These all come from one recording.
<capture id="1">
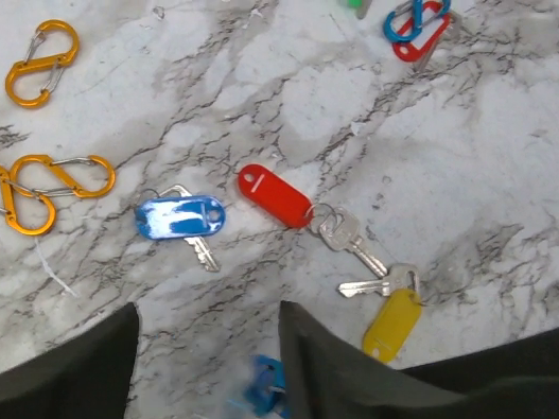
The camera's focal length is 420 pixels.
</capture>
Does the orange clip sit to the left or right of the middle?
Left.
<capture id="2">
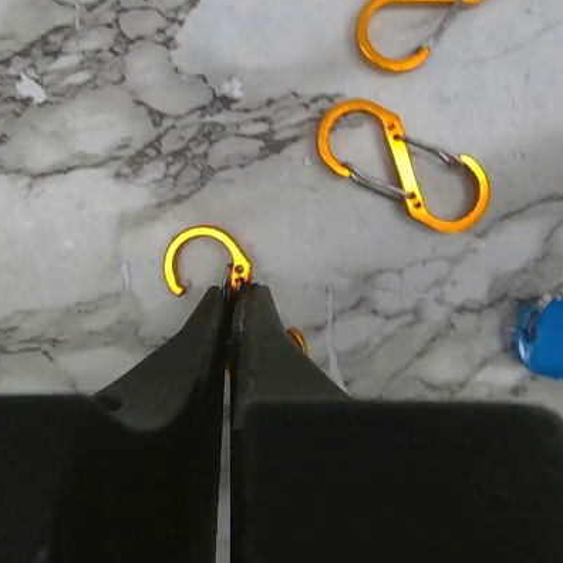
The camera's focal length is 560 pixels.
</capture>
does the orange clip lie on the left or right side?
Right.
